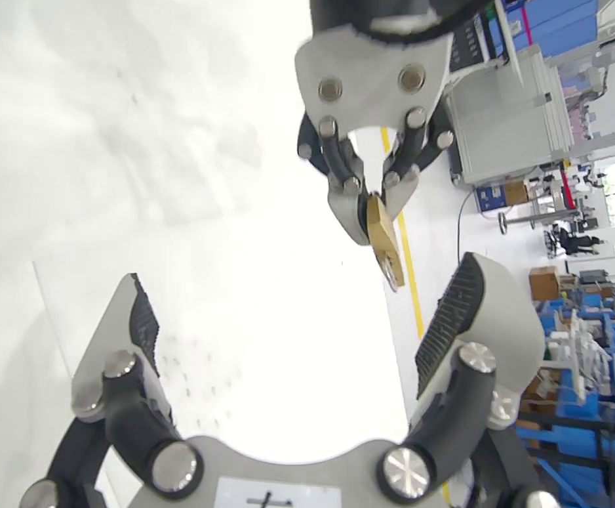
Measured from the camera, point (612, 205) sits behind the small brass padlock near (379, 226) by 569 cm.
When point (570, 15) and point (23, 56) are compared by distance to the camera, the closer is point (23, 56).
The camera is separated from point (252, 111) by 35 cm.
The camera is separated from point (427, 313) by 231 cm.
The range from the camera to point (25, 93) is 20 cm.
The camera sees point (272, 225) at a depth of 35 cm.
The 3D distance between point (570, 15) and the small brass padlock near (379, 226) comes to 873 cm.
